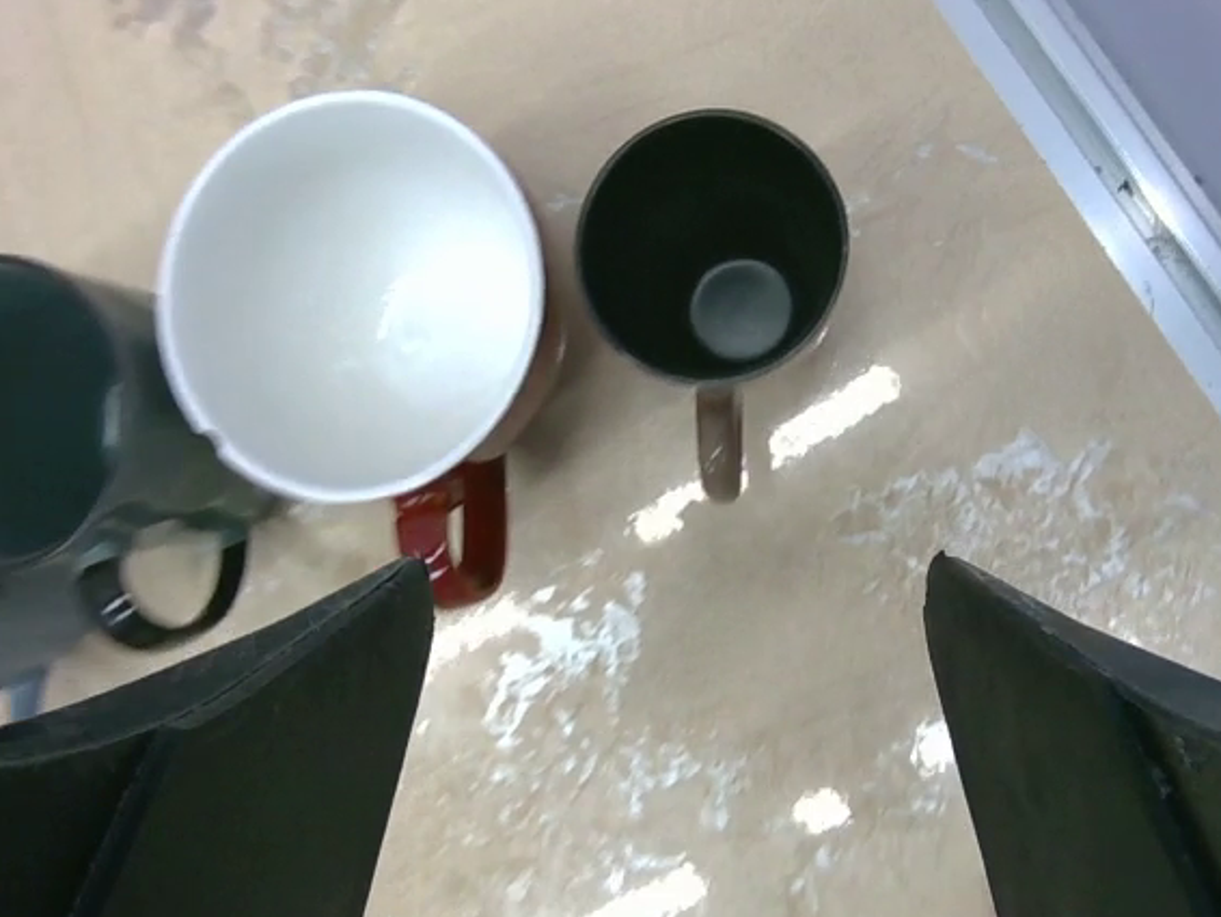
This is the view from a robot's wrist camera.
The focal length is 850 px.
Query: Would the white mug near (x=361, y=333) make it through a 200 mm-wide passage?
Result: yes
Query: What's the depth to the dark mug near (x=89, y=460)? Measure in millimeters.
Result: 280 mm
